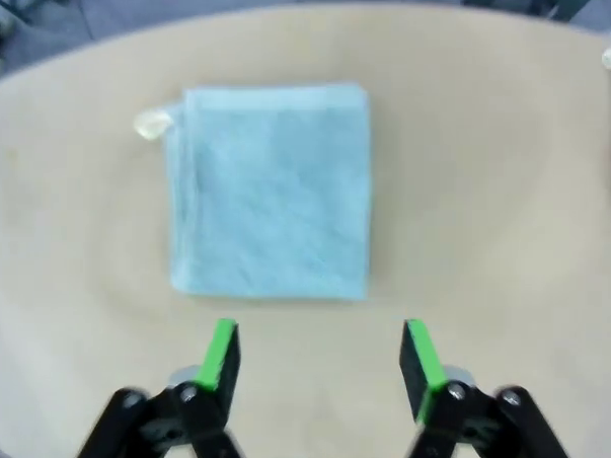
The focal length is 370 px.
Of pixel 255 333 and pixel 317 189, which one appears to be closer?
pixel 317 189

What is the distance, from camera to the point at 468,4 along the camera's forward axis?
40.63 inches

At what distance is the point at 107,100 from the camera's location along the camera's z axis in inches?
12.36

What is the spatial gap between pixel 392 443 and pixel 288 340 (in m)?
0.168

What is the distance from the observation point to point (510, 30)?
280mm

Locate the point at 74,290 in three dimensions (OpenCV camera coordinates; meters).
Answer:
(-0.253, 0.066, 0.344)

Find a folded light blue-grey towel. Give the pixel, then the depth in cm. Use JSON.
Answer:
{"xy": [274, 192], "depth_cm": 30.6}

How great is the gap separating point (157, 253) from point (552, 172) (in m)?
0.388

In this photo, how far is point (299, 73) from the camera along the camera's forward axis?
0.301 m

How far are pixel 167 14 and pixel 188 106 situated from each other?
1.179 meters

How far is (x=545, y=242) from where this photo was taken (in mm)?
304

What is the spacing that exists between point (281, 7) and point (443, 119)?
0.584 feet

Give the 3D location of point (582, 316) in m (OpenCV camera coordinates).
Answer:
(0.300, 0.095, 0.311)

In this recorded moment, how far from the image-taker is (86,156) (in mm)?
323

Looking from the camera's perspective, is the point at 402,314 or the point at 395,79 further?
the point at 402,314

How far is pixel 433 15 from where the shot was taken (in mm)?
285

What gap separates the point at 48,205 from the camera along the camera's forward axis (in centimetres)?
33.3
